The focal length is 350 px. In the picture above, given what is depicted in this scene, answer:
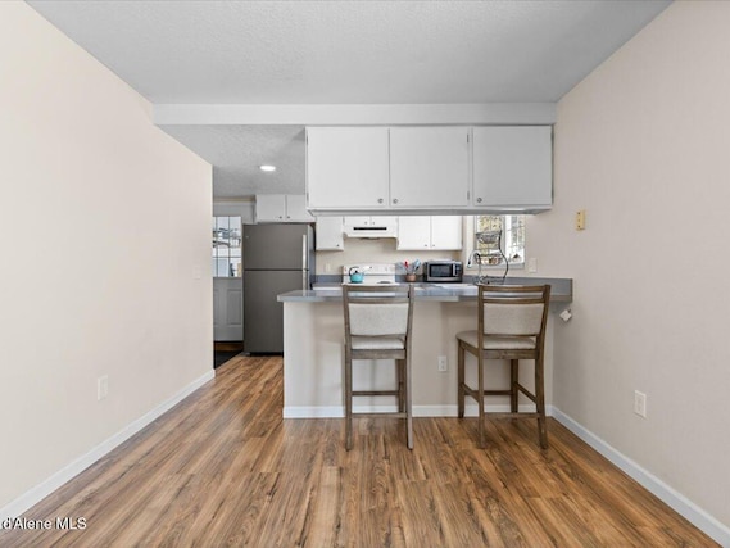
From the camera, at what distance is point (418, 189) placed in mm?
2657

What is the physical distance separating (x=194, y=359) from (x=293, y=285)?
1.59 m

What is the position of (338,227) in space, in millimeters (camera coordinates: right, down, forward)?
(-363, -624, 4769)

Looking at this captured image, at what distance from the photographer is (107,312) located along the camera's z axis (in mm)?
2109

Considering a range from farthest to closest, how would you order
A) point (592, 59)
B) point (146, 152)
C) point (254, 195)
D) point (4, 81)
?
point (254, 195) > point (146, 152) > point (592, 59) > point (4, 81)

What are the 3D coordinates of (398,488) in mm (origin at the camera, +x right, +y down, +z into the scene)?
(162, 1040, 1722)

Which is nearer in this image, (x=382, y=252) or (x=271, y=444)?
(x=271, y=444)

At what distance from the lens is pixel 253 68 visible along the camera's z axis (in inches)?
82.4

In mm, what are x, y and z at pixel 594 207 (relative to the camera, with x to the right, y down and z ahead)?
(1397, -407, 2157)

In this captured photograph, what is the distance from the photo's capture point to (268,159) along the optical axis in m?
3.34

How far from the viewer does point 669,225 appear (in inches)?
64.5

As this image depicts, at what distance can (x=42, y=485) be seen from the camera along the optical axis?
1.67 m

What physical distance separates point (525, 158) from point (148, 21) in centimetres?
245

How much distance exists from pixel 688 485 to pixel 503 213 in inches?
76.2

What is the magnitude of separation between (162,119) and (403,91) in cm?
174

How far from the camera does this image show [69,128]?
6.07 ft

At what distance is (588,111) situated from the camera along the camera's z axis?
2.23m

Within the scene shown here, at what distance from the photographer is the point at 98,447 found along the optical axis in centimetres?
202

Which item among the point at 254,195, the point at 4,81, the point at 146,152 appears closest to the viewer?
the point at 4,81

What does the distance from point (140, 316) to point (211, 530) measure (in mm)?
1543

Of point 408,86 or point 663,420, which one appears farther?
point 408,86

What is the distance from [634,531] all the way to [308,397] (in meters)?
1.92

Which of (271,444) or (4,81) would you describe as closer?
(4,81)
